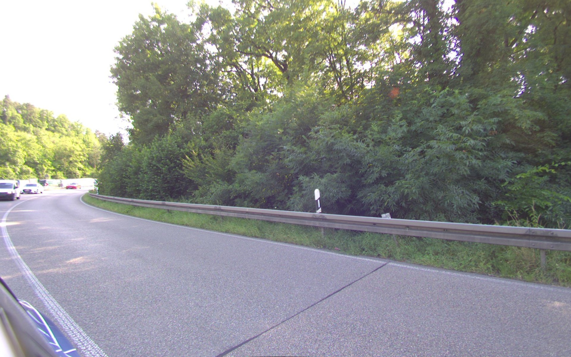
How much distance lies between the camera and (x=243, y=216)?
8.76m

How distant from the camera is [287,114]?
12.6 metres

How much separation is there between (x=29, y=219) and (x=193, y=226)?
8642 millimetres

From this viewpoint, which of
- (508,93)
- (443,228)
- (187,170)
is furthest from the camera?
(187,170)

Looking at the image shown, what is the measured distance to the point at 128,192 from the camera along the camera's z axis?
21347 millimetres

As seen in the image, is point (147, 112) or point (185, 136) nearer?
point (185, 136)

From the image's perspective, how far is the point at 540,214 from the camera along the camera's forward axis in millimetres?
6795

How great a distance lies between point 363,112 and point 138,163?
16093mm

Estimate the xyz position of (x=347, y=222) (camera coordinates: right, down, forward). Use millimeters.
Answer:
(1471, 973, 6612)

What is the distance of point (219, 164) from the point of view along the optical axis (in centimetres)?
1513

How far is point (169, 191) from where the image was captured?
17.3 meters

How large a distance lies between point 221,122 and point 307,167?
564 inches

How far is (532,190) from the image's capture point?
6691mm

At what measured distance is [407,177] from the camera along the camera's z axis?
24.8 ft

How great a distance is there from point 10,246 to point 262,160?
7804 mm

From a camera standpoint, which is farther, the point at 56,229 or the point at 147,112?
the point at 147,112

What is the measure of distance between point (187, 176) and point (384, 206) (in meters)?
11.3

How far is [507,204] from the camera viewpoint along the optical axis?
6.91 m

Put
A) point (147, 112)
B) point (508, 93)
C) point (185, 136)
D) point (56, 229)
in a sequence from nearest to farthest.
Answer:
point (508, 93)
point (56, 229)
point (185, 136)
point (147, 112)

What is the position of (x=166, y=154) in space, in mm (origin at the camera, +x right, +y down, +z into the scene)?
(-6573, -1264, 17098)

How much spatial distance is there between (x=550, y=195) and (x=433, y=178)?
286 cm

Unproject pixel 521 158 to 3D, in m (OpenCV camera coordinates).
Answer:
(6.91, -0.53, 8.52)

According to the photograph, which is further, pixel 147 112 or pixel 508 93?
pixel 147 112
